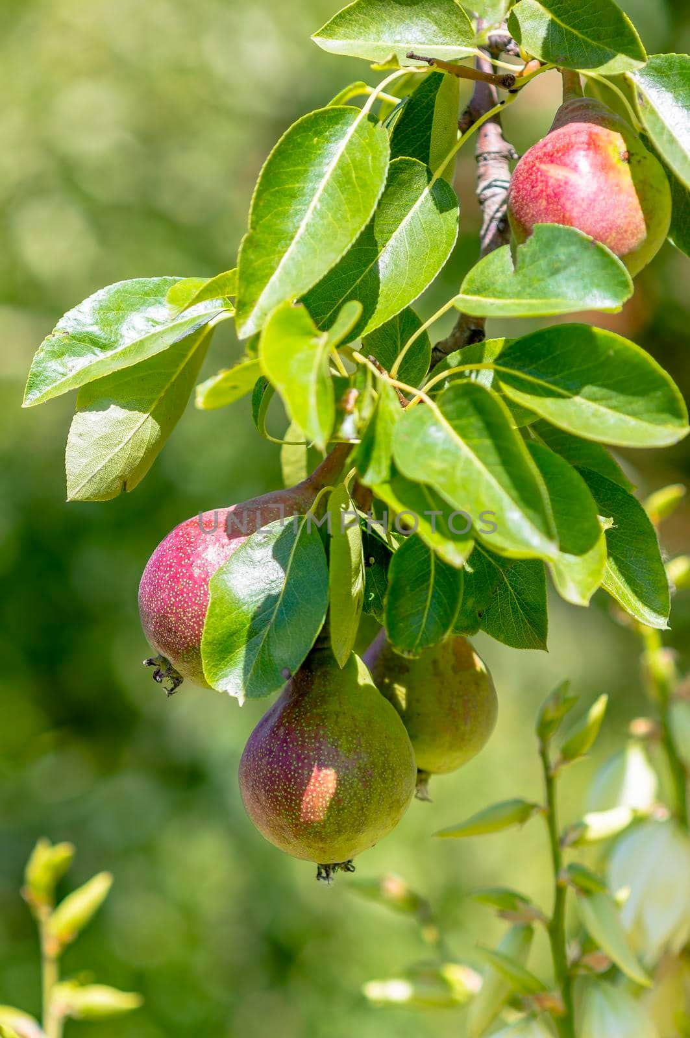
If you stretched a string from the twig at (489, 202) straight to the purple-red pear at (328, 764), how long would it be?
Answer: About 0.210 metres
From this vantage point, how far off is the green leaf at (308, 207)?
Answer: About 0.422 metres
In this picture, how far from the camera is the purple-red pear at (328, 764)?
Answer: About 0.450 metres
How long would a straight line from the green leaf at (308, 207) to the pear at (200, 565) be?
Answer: About 0.113 metres
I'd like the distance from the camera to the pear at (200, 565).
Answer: About 0.456 metres
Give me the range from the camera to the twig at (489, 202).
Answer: About 0.529 metres
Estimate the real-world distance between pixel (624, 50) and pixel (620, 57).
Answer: About 0.002 metres
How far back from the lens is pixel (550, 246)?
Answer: About 0.411 metres
